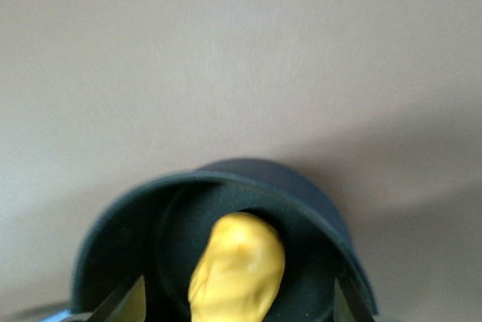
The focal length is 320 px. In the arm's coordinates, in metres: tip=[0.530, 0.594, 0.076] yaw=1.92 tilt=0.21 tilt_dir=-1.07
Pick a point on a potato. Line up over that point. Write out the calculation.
Potato: pixel (237, 277)
Going straight down, the gripper lands at: (254, 262)
Error right in the picture ~ -0.009 m
Error up in the picture ~ -0.008 m
Picture right, in the arm's axes = (cos(yaw), sin(yaw)) = (cos(1.92), sin(1.92)) = (-0.342, 0.940)
Picture up, in the arm's axes = (-sin(yaw), cos(yaw)) = (-0.940, -0.342)
Move = error right * picture right + error up * picture up = -0.009 * (-0.342, 0.940) + (-0.008) * (-0.940, -0.342) = (0.011, -0.006) m
Target = tip + move = (0.530, 0.594) + (0.011, -0.006) = (0.541, 0.588) m
Length of the move = sqrt(0.011**2 + (-0.006)**2) = 0.013 m
Lined up to begin with (within 0.02 m)? 0.013 < 0.02, so yes
